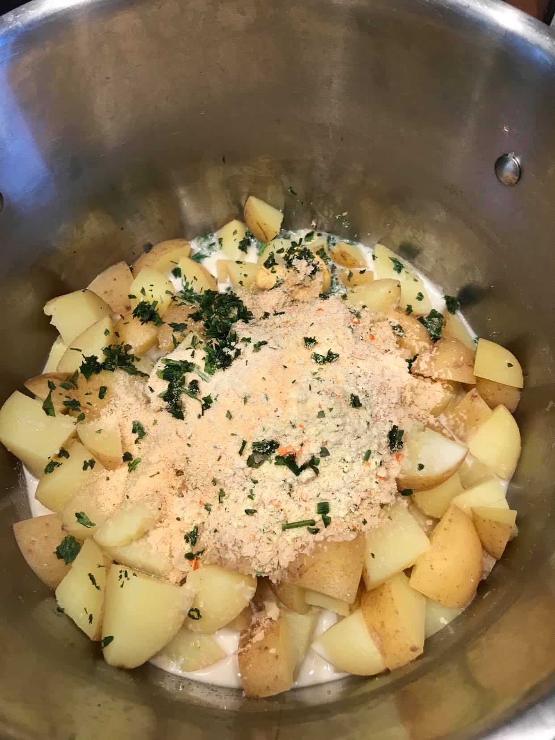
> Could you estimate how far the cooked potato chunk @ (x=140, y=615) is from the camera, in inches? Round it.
The cooked potato chunk @ (x=140, y=615) sits about 13 inches away.
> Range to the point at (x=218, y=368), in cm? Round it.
About 37 centimetres.
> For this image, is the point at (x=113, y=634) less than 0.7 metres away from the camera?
yep
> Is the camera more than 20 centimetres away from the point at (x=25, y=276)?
yep
